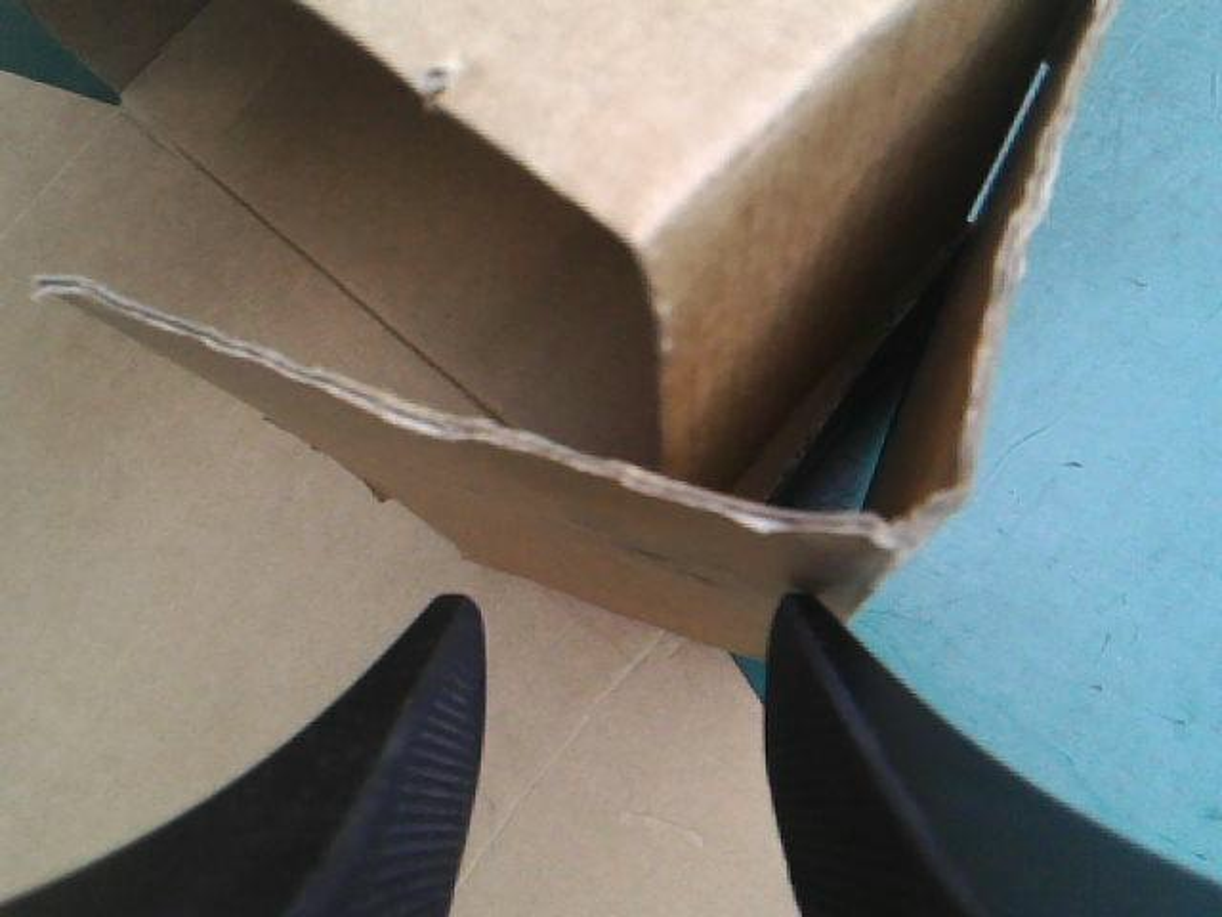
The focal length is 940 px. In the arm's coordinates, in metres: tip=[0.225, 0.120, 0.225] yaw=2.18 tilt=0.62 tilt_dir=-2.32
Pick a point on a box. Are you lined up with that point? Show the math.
Box: at (791, 172)
Going straight down, the gripper lands at: (686, 658)
Gap right in the picture: about 0.022 m
Gap up in the picture: about 0.051 m
Picture right, in the arm's axes = (cos(yaw), sin(yaw)) = (cos(2.18), sin(2.18)) = (-0.572, 0.820)
Picture up, in the arm's axes = (-sin(yaw), cos(yaw)) = (-0.820, -0.572)
Move = gap right * picture right + gap up * picture up = 0.022 * (-0.572, 0.820) + 0.051 * (-0.820, -0.572) = (-0.054, -0.011) m
Target = tip + move = (0.225, 0.120) + (-0.054, -0.011) = (0.171, 0.109) m
Length of the move = sqrt((-0.054)^2 + (-0.011)^2) = 0.055 m
Lined up (within 0.02 m)? 0.055 >= 0.02, so no
